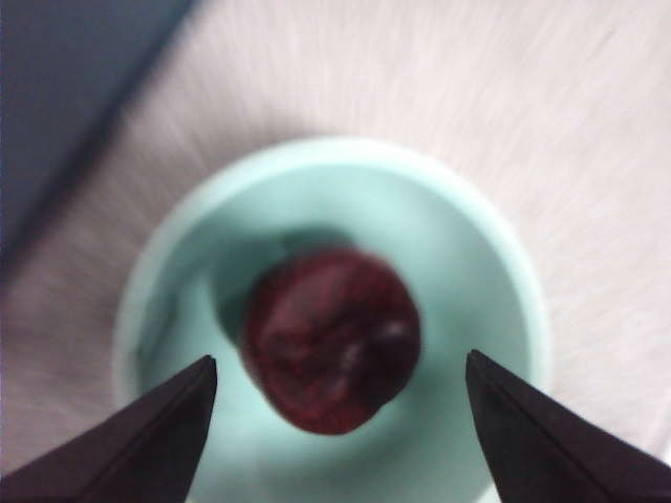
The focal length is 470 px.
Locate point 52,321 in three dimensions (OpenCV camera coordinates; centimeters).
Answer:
(-10.7, 2.5, 17.7)

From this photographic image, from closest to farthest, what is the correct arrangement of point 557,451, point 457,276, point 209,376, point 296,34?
point 557,451
point 209,376
point 457,276
point 296,34

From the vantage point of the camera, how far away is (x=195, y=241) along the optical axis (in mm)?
144

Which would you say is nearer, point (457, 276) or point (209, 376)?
point (209, 376)

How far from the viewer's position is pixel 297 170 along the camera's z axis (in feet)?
0.464

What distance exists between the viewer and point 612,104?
0.206 m

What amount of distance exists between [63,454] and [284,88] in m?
0.152

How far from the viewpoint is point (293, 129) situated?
191mm

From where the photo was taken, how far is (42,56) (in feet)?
0.584

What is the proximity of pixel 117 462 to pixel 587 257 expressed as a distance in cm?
18.8

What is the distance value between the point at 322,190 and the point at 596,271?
123mm

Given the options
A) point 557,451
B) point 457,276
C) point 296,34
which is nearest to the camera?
point 557,451

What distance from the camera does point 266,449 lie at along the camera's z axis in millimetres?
173

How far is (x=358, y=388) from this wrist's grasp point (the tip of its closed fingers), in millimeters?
15

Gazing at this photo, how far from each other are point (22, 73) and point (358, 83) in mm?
126

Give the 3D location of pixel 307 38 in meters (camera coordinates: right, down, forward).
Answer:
(-0.014, -0.087, 0.193)

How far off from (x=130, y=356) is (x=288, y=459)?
0.073 metres

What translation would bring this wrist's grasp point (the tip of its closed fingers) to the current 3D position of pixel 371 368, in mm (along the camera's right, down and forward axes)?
(7, 3, 12)

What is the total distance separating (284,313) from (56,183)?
109mm

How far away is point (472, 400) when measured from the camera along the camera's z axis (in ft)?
0.382

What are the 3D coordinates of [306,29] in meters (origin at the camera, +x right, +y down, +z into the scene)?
(-0.015, -0.090, 0.193)

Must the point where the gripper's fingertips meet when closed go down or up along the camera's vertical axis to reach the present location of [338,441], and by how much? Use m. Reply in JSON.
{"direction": "down", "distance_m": 0.042}

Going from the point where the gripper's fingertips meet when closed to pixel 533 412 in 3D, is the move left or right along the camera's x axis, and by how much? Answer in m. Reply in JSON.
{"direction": "right", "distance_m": 0.034}

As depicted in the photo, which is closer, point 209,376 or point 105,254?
point 209,376

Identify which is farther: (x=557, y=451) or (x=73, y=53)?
(x=73, y=53)

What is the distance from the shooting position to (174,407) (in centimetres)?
9.7

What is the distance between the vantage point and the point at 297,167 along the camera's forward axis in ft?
0.457
